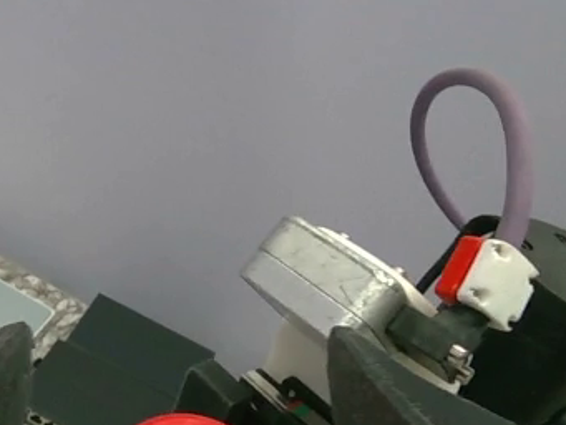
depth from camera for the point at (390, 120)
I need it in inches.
About 25.9 inches.
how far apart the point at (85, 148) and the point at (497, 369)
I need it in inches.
That's roughly 23.5 inches.
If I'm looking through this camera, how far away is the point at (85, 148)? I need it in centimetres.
Roughly 72.9 centimetres from the viewpoint.
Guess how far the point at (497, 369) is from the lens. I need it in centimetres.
Looks like 22.8 centimetres.
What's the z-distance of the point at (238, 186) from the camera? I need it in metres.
The point at (238, 186) sits about 0.713 metres away.
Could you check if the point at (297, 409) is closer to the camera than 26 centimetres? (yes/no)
Yes.
